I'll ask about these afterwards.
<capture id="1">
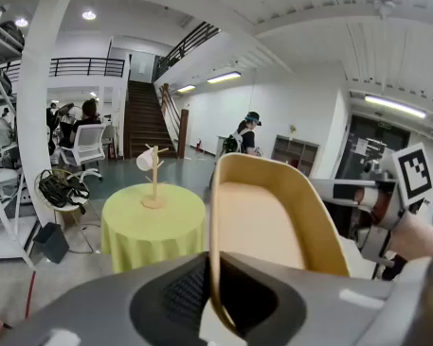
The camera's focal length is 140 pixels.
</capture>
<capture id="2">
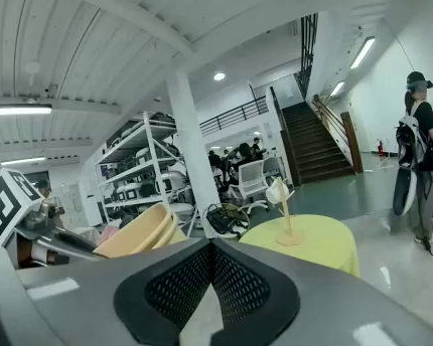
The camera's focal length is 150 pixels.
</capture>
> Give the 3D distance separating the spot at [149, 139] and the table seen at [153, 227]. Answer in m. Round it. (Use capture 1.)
3.5 m
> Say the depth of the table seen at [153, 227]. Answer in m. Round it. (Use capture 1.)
0.6 m
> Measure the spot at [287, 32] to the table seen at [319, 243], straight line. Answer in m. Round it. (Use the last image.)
7.4 m
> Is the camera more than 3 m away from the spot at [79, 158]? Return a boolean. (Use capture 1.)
false
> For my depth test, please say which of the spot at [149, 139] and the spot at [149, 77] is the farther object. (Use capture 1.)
the spot at [149, 77]
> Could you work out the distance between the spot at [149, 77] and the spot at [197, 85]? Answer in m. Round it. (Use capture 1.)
3.2 m
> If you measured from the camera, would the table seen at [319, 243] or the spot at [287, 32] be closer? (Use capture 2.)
the table seen at [319, 243]
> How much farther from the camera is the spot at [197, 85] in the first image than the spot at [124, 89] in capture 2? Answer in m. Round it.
2.8 m
